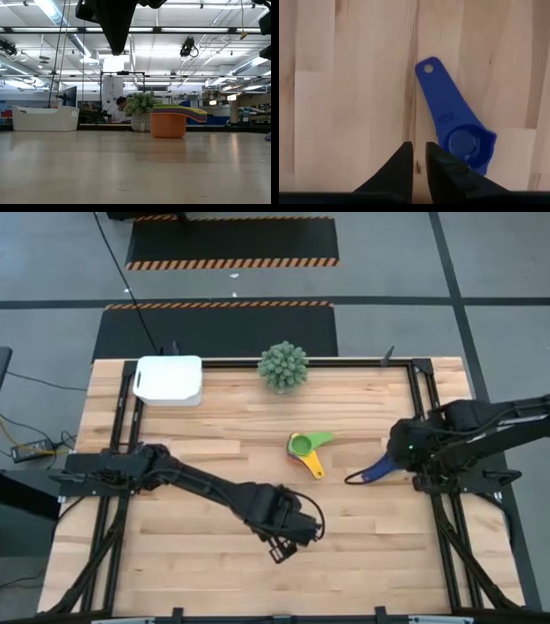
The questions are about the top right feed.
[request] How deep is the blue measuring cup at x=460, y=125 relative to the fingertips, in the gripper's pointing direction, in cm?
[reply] Something like 9.5 cm.
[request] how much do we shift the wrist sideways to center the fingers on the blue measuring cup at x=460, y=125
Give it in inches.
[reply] Looks like 1.9 in right.
